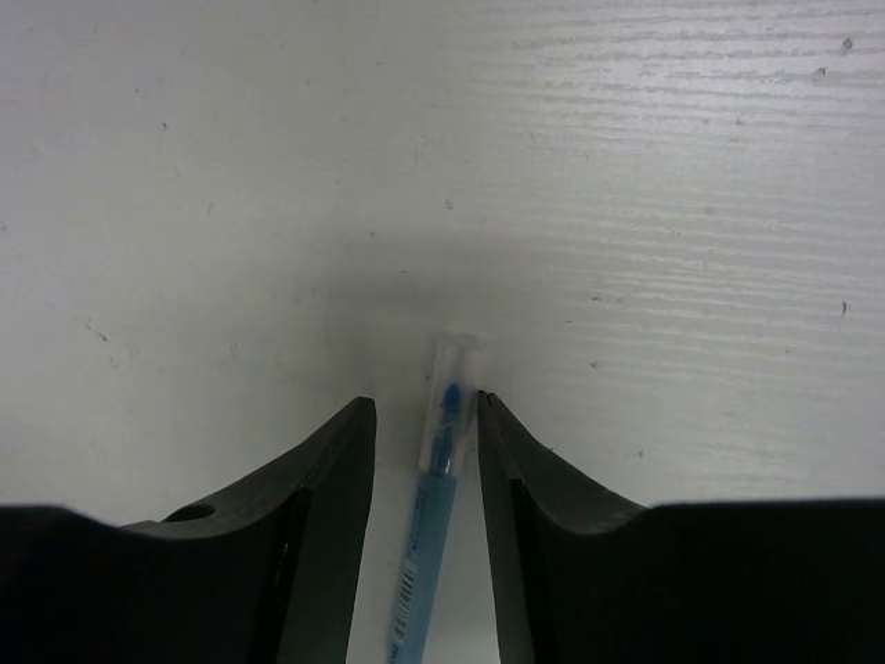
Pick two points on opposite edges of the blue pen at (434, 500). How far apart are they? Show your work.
Real size ≈ 1.1 cm
Edges: (415, 497), (452, 503)
Size in the image = √((452 - 415)² + (503 - 497)²) = 37 px
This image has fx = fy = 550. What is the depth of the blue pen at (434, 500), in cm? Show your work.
Depth = focal length × real size / size in the image = 550 × 1.1 / 37 = 16.4 cm
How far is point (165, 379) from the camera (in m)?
0.167
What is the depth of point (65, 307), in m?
0.166
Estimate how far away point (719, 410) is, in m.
0.142
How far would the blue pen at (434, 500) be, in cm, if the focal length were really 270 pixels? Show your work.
Depth = focal length × real size / size in the image = 270 × 1.1 / 37 = 8.0 cm
